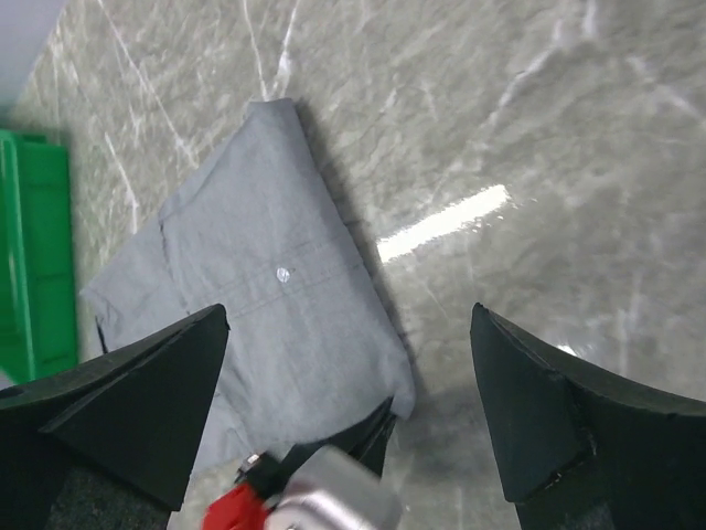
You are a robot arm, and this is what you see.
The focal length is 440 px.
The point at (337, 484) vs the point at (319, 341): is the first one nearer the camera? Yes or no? yes
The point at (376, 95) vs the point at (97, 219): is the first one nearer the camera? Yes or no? yes
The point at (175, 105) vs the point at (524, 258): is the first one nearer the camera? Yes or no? no
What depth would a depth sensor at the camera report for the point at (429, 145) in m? 0.283 metres
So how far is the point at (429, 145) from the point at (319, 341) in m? 0.167 metres
